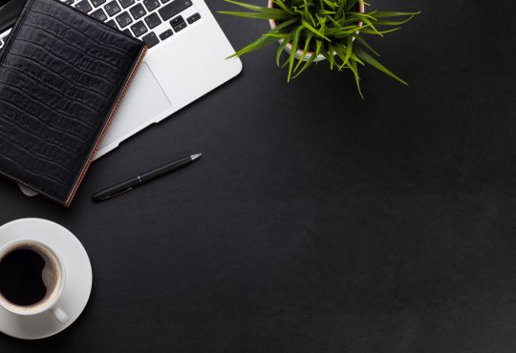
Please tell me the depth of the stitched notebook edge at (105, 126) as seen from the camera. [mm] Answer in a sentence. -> Relative to the camera, the stitched notebook edge at (105, 126) sits at a depth of 1136mm.
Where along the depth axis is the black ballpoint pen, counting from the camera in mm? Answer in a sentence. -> The camera is separated from the black ballpoint pen by 1160mm.
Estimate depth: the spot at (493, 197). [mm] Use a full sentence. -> The camera's distance to the spot at (493, 197) comes out to 1189mm.
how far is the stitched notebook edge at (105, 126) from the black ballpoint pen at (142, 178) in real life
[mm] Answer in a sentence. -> The 3D distance between the black ballpoint pen at (142, 178) and the stitched notebook edge at (105, 126) comes to 78mm.
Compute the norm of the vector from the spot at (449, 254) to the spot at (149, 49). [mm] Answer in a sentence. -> Going straight from the spot at (449, 254) to the spot at (149, 49) covers 444mm.
